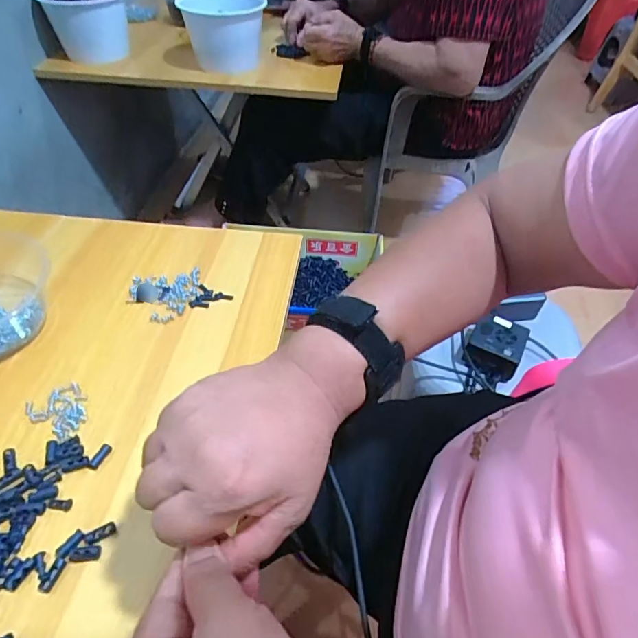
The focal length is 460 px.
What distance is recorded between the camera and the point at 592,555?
8.45 inches

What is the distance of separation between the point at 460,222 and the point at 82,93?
119.5cm

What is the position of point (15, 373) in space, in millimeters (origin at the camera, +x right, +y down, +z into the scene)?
(-270, 48, 427)

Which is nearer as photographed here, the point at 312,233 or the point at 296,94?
the point at 296,94

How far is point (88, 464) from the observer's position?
0.368 m

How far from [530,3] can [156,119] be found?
949 mm

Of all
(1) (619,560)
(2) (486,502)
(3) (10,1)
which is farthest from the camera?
(3) (10,1)

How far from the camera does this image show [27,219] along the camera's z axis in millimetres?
553

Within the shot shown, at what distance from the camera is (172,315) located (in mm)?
473

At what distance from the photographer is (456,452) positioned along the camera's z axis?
368 mm

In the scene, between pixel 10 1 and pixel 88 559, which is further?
pixel 10 1

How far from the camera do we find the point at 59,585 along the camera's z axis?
0.318 m

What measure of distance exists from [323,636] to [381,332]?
64.2cm

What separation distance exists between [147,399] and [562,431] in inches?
12.73

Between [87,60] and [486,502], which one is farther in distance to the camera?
[87,60]

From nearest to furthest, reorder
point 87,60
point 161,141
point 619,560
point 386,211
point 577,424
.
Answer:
point 619,560 → point 577,424 → point 87,60 → point 161,141 → point 386,211

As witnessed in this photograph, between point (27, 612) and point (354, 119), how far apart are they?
0.984 meters

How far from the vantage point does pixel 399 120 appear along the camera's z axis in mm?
947

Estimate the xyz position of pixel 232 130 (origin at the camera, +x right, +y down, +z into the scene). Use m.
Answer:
(-0.201, -0.440, 1.064)

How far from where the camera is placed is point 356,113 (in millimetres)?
990

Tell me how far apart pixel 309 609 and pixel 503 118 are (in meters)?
1.008

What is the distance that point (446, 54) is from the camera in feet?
2.616

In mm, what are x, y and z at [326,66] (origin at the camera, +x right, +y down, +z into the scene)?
(16, -532, 946)
